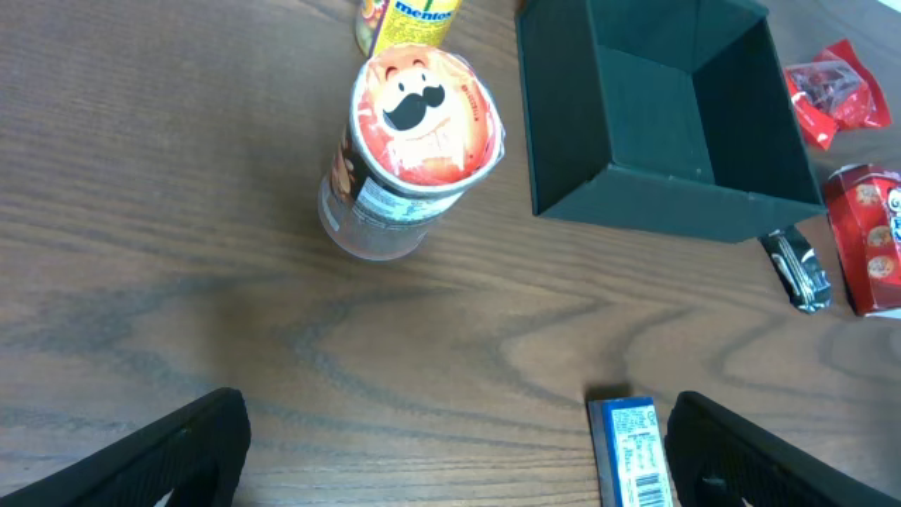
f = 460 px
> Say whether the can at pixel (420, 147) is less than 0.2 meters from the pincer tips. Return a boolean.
True
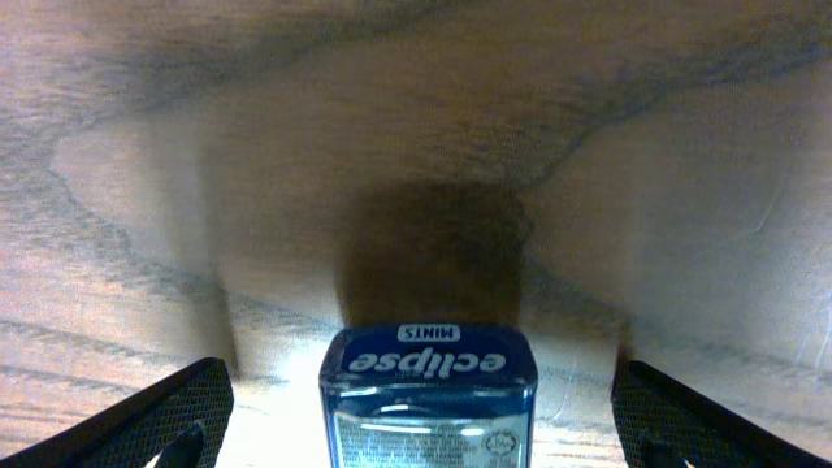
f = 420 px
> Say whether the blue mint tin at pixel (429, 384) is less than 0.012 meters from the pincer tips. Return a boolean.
False
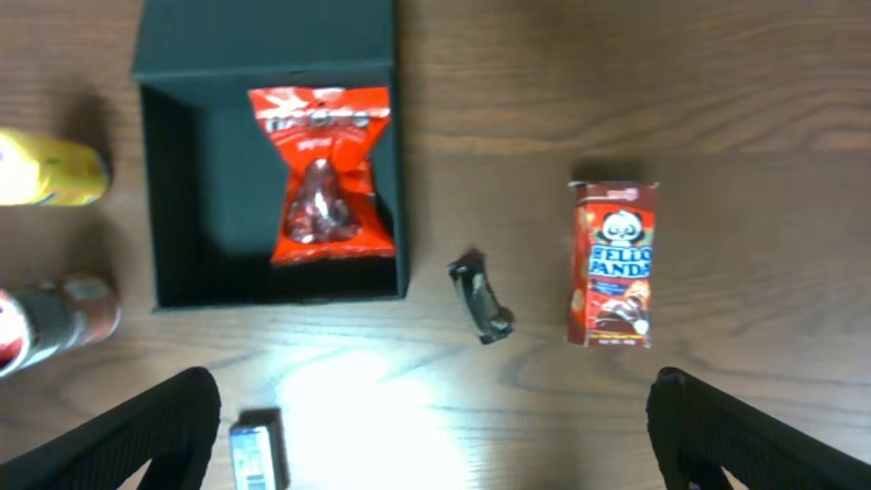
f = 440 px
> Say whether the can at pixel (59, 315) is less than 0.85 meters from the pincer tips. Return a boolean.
True
